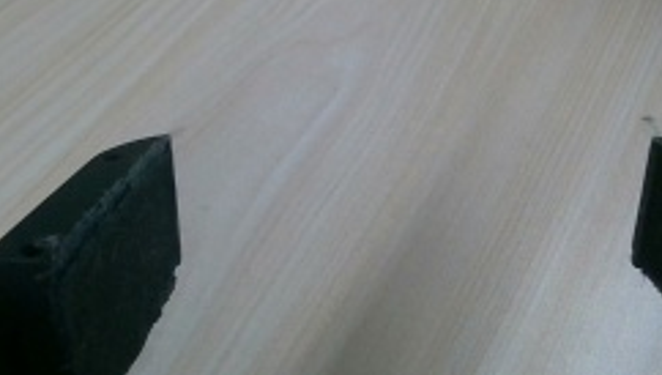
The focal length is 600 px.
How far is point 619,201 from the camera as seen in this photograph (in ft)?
0.62

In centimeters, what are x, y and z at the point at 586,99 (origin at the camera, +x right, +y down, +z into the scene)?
(9.1, -3.1, 20.5)

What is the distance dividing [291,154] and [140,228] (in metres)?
0.11

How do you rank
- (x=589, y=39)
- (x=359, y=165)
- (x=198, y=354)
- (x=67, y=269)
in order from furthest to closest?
(x=589, y=39) → (x=359, y=165) → (x=198, y=354) → (x=67, y=269)

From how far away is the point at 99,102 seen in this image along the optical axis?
0.664 ft

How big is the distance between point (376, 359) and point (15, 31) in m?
0.17

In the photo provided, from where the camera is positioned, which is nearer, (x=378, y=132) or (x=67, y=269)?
(x=67, y=269)

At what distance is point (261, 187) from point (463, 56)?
0.09 meters

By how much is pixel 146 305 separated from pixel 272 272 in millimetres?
91

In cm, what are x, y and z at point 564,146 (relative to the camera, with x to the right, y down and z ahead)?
(7.9, -1.4, 19.7)

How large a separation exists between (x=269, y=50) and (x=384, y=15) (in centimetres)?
4.6

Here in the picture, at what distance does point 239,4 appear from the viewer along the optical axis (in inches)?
8.70

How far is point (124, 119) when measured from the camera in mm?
200

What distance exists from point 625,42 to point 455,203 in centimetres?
9.7

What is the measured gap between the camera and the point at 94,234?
7.4cm

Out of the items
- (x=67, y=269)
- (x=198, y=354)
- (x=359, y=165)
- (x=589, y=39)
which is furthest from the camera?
(x=589, y=39)

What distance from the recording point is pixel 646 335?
0.17 meters

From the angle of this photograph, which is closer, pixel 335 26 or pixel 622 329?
pixel 622 329

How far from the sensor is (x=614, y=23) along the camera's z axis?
0.22 m

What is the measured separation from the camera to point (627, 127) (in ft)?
0.66

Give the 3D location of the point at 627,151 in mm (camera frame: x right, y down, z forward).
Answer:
(101, -12, 196)

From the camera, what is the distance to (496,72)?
0.21 m

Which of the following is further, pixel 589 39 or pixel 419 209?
pixel 589 39
